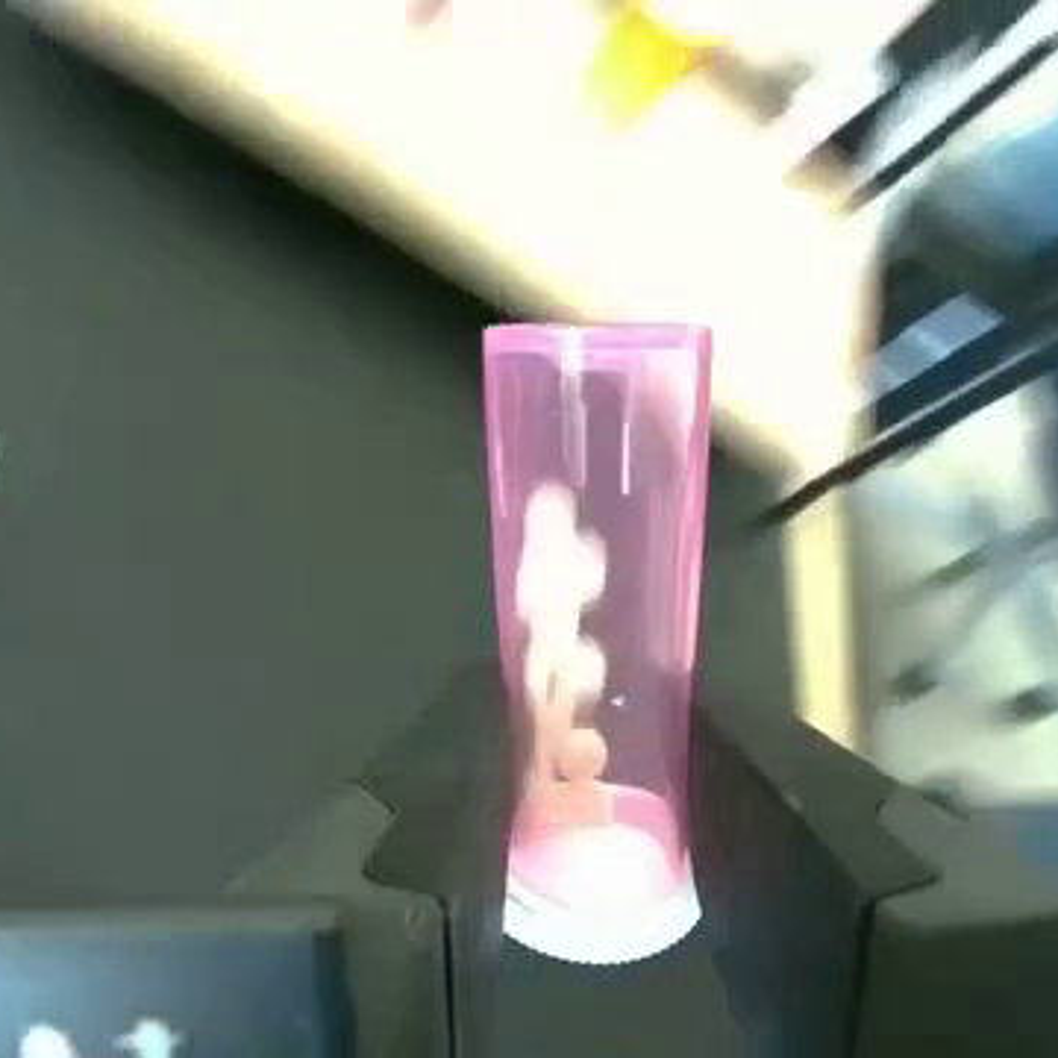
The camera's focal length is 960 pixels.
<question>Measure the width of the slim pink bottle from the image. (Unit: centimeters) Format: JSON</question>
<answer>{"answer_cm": 1.9}</answer>
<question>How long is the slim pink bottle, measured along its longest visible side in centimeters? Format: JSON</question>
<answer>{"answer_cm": 6.3}</answer>
